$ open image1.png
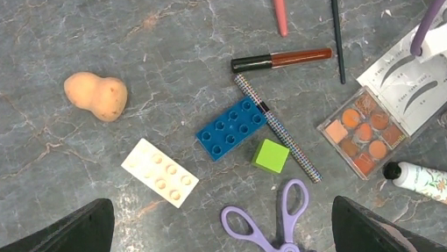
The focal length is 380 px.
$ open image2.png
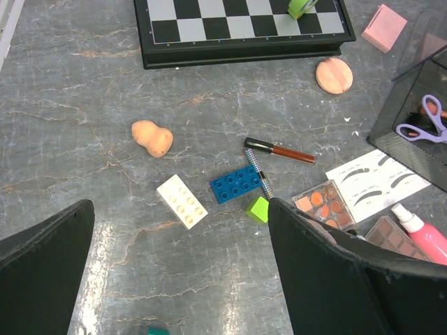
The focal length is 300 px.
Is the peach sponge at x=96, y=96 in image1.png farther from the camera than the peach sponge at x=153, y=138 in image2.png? no
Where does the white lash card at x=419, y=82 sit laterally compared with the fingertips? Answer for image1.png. right by 20.4 centimeters
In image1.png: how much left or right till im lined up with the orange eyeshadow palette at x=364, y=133 right by 14.0 centimeters
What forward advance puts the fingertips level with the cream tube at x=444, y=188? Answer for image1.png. 13.0 centimeters
